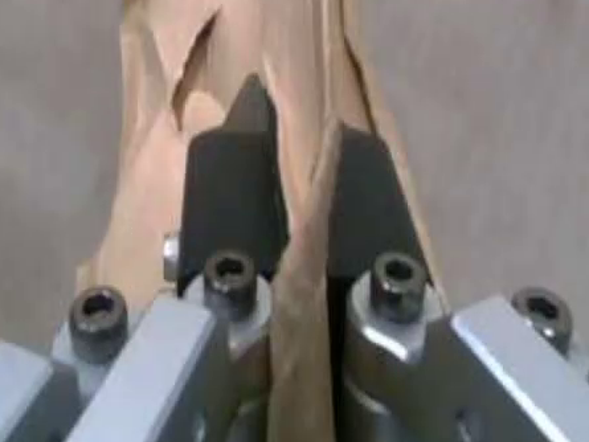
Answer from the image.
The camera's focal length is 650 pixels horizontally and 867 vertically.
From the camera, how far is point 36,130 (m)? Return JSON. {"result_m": 0.397}
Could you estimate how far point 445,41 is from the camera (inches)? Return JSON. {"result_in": 20.9}
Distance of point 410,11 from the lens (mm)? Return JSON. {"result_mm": 535}
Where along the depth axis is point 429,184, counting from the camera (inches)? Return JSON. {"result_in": 18.1}
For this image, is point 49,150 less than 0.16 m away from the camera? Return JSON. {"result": false}
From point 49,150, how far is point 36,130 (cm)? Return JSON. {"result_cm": 1.5}
